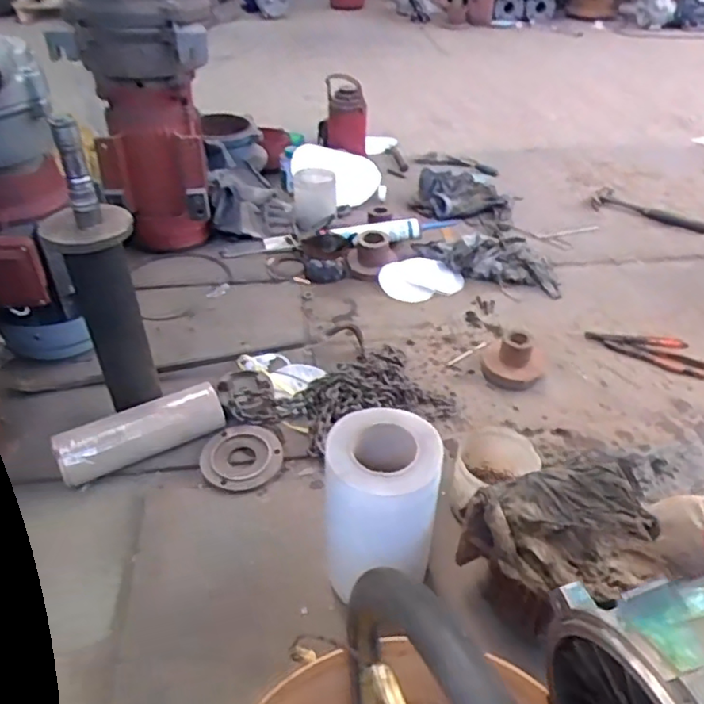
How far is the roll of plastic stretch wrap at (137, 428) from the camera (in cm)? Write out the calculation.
Edge pixels: (57, 464), (220, 404)
True size ~ 29.5 cm
Apparent size = sqrt((220 - 57)**2 + (464 - 404)**2) = 174 px
Focal length ~ 630 px
Distance = focal length * true size / apparent size = 630 * 29.5 / 174 = 106.8 cm
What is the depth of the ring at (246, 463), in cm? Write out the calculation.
Edge pixels: (199, 458), (283, 458)
True size ~ 14.3 cm
Apparent size = 283 - 199 = 84 px
Distance = focal length * true size / apparent size = 630 * 14.3 / 84 = 107.2 cm
